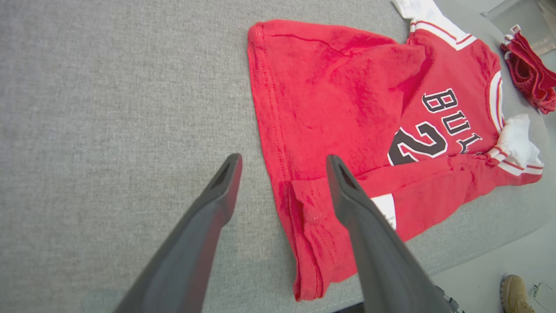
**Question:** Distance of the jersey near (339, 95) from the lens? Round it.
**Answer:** Roughly 0.20 meters from the viewpoint.

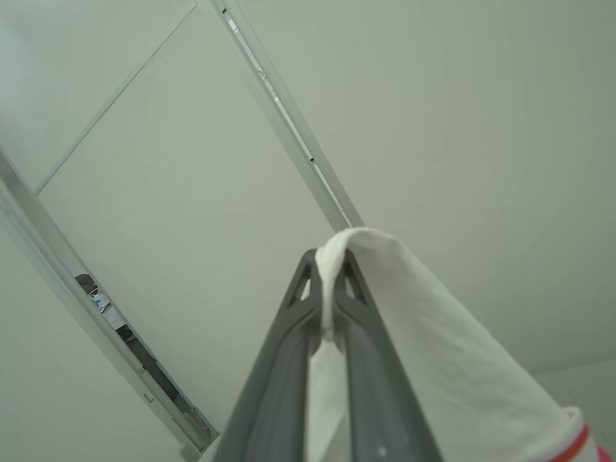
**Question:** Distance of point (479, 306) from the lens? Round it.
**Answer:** Roughly 0.75 meters from the viewpoint.

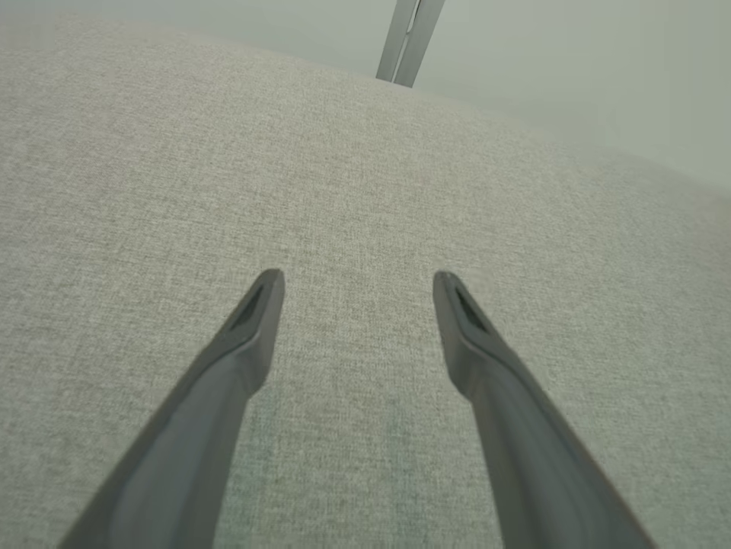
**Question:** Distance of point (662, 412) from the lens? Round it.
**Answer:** Roughly 0.18 meters from the viewpoint.

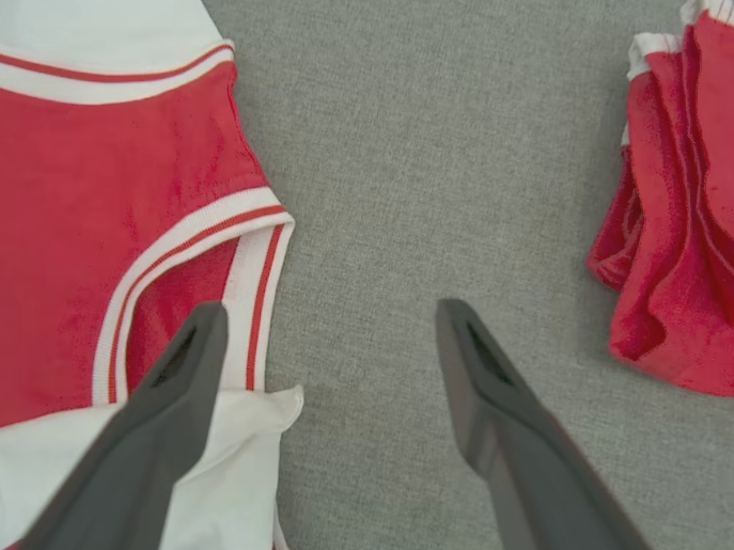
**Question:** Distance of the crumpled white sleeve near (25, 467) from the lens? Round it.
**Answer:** Roughly 0.17 meters from the viewpoint.

